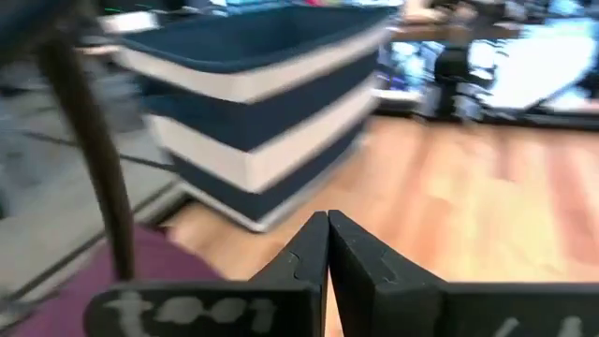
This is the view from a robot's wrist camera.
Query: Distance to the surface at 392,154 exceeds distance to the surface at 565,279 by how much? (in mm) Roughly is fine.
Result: 293
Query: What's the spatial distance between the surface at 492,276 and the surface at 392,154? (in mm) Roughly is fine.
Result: 330
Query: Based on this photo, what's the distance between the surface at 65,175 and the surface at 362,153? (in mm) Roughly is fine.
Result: 3018
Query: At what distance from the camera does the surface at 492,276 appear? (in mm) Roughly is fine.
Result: 376
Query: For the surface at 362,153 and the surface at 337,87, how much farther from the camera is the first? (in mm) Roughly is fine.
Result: 228
